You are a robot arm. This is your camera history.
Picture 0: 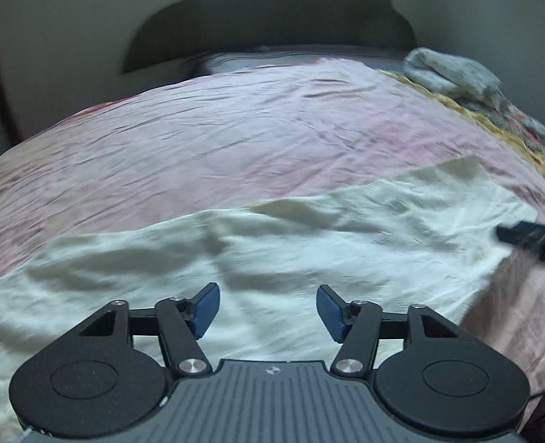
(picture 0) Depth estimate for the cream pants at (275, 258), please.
24.1 cm
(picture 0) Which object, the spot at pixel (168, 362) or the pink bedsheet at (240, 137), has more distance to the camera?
The pink bedsheet at (240, 137)
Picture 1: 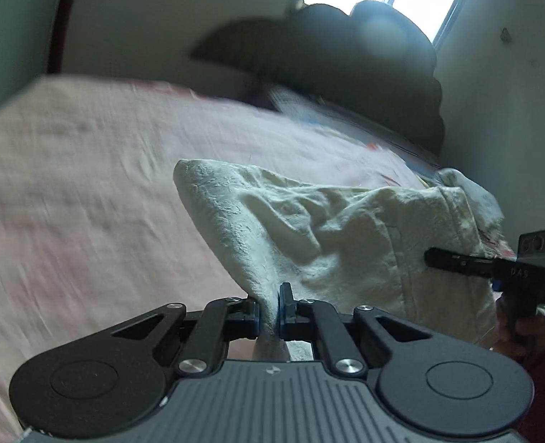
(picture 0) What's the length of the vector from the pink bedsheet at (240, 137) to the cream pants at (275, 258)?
22.9 cm
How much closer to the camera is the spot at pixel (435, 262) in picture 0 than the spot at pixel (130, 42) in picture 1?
71.9 cm
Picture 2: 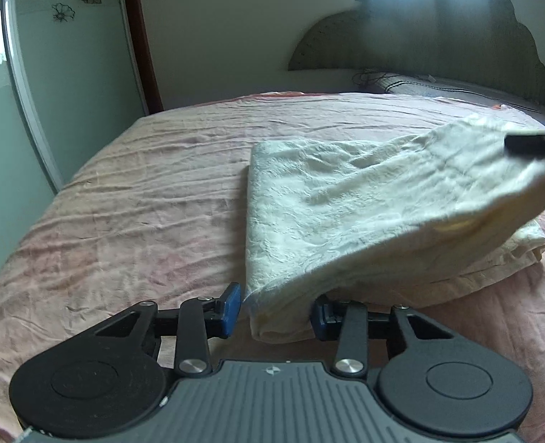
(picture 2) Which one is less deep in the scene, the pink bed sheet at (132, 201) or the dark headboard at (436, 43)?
The pink bed sheet
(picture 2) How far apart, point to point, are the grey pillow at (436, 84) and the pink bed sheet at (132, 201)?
138.1 cm
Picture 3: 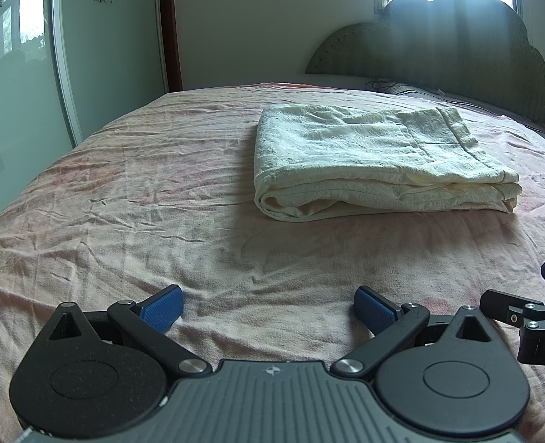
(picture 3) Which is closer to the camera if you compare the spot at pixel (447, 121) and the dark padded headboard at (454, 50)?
The spot at pixel (447, 121)
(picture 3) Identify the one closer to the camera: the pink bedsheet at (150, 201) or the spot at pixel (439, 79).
The pink bedsheet at (150, 201)
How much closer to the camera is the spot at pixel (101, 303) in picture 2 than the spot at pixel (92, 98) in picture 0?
87.6 cm
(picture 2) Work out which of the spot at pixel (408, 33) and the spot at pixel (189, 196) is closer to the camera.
The spot at pixel (189, 196)
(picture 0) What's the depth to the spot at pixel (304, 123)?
42.7 cm
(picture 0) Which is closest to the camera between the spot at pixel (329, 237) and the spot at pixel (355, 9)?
The spot at pixel (329, 237)
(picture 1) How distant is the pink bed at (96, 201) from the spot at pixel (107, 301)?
12.8 cm
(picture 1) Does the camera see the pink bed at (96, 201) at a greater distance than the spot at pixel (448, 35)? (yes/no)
No
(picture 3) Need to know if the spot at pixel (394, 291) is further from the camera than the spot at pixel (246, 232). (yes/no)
No
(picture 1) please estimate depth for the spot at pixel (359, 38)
121.5 cm
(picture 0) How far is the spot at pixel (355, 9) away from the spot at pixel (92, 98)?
164.7 cm
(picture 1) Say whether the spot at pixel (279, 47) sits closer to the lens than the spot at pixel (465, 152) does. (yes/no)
Yes
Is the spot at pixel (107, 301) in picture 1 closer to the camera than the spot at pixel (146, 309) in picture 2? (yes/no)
No
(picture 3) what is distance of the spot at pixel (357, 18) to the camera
104.0 cm
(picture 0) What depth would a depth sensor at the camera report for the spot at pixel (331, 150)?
36.2 cm
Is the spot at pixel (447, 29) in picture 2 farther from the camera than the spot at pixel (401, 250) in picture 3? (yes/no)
Yes
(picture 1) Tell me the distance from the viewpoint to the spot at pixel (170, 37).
99.5 cm
